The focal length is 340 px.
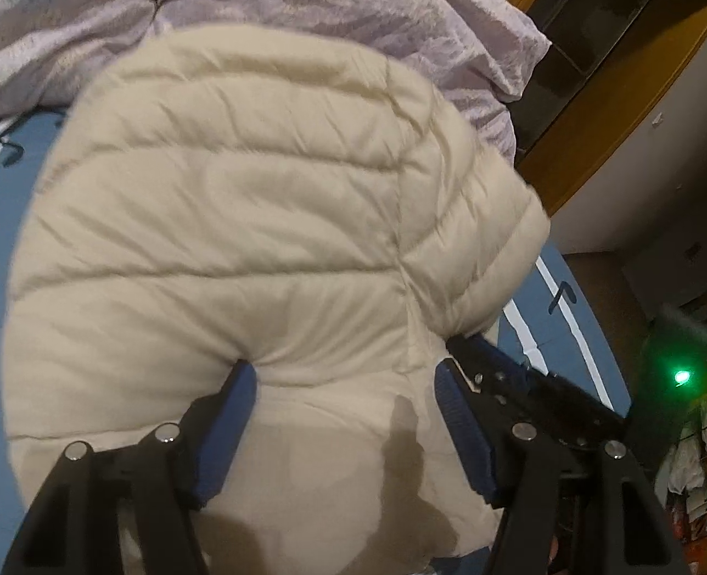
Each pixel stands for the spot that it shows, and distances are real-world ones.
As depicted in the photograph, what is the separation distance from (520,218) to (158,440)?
0.207 meters

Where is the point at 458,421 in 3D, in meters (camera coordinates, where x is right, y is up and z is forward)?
(0.032, -0.041, 0.093)

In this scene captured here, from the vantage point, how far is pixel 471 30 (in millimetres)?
320

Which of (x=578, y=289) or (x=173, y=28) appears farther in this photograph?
(x=578, y=289)

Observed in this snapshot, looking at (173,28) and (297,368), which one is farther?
(173,28)

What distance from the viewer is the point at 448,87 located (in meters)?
0.360

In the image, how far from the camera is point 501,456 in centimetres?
6.9

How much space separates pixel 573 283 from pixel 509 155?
0.244m

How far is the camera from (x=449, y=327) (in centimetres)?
18.1

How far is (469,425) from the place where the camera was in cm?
8.5

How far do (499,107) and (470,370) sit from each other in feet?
1.504

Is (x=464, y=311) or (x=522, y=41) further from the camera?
(x=522, y=41)

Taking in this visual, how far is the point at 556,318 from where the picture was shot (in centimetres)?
37.1

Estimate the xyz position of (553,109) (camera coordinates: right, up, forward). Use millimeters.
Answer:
(910, 802, 1178)

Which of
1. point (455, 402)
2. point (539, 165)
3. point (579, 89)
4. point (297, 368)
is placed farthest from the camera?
point (539, 165)

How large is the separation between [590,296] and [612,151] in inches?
58.90

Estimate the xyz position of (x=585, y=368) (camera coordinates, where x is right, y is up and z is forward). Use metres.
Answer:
(0.295, -0.103, 0.347)

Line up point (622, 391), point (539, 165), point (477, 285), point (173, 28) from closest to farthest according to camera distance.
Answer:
point (477, 285) → point (173, 28) → point (622, 391) → point (539, 165)

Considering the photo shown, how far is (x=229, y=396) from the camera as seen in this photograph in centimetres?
8.9

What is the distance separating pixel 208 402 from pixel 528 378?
0.595ft

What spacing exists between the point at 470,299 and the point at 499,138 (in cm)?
42.9

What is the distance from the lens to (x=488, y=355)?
0.623ft

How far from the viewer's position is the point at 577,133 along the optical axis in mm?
1148
